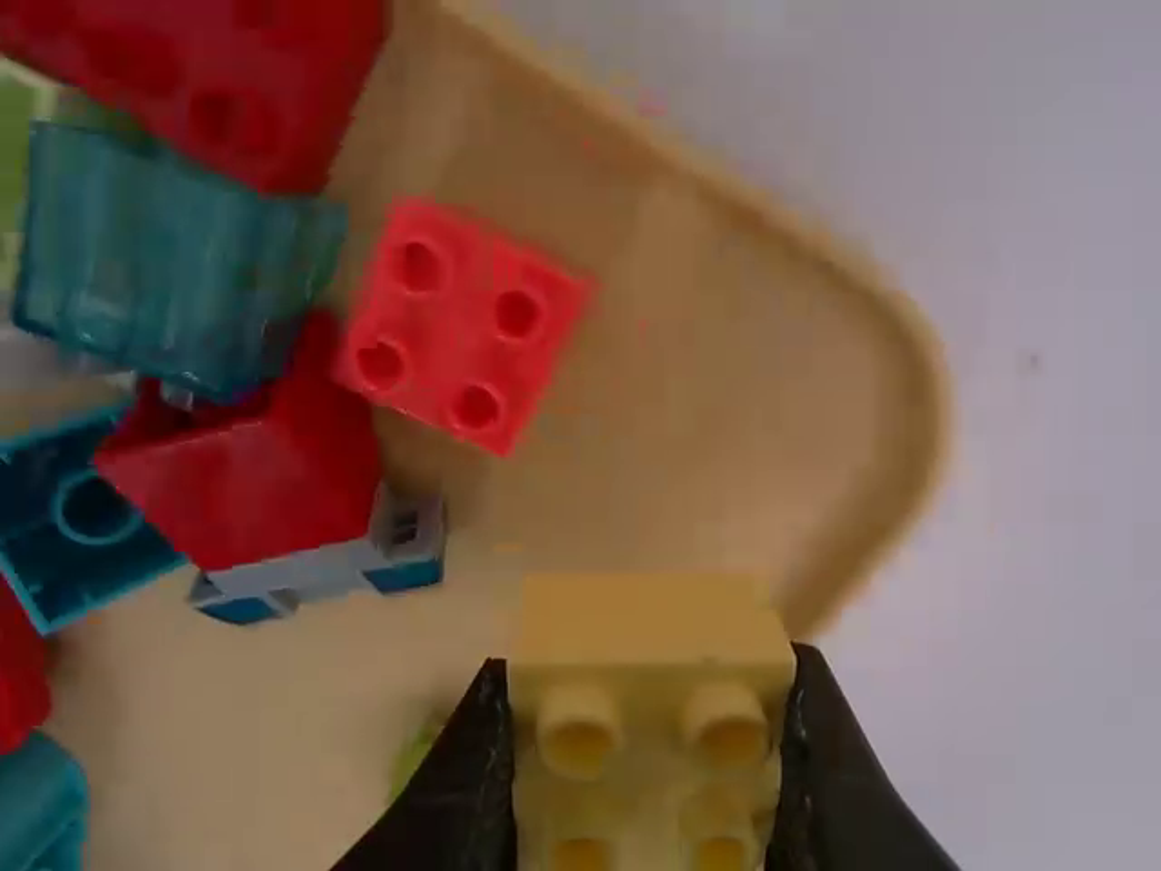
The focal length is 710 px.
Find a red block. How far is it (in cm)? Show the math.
Location: (465, 316)
Edges: (365, 286), (554, 365)
Apparent size = √((554 − 365)² + (365 − 286)²) = 205 px
Physical size ≈ 3.2 cm
Depth = focal length × physical size ÷ apparent size = 710 × 3.2 ÷ 205 = 11.1 cm
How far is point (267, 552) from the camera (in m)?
0.12
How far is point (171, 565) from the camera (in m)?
0.13
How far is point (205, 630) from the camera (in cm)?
15.6
